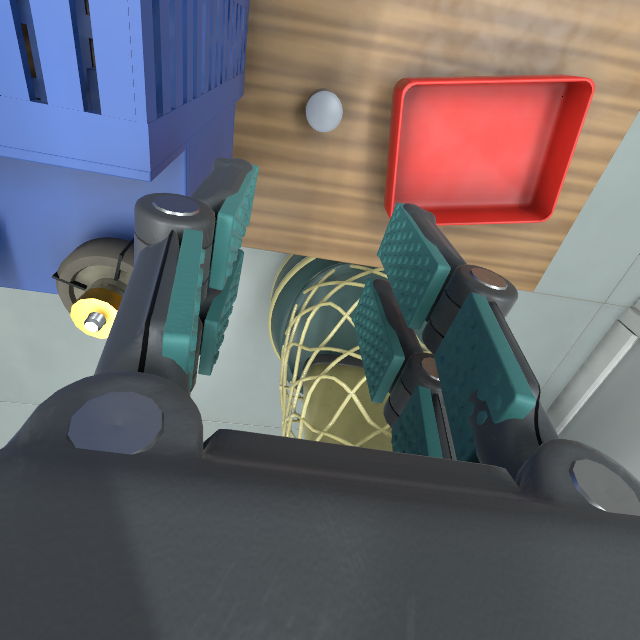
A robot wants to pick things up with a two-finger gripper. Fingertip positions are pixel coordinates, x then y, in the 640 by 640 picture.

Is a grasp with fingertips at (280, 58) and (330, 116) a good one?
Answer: No

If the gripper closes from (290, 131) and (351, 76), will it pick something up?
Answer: Yes

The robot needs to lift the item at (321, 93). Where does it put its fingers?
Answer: [[296, 119], [350, 97]]

